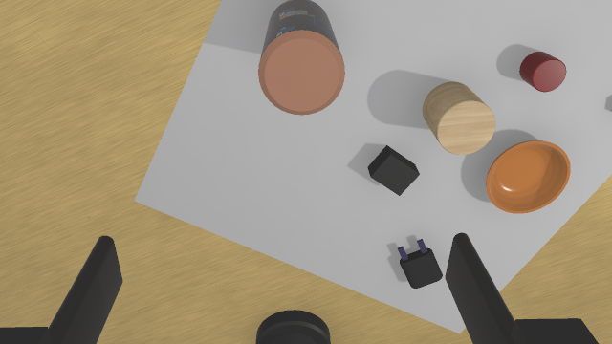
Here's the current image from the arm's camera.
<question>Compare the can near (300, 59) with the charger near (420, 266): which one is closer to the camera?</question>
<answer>the can</answer>
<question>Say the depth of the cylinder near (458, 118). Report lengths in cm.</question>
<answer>approx. 39 centimetres</answer>
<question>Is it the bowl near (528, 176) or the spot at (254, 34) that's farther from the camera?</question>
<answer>the bowl near (528, 176)</answer>
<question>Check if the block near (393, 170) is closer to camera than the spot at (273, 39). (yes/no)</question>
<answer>no</answer>
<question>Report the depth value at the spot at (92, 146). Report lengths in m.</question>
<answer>approx. 0.45 metres</answer>
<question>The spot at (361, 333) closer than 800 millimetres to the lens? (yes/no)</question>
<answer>yes</answer>
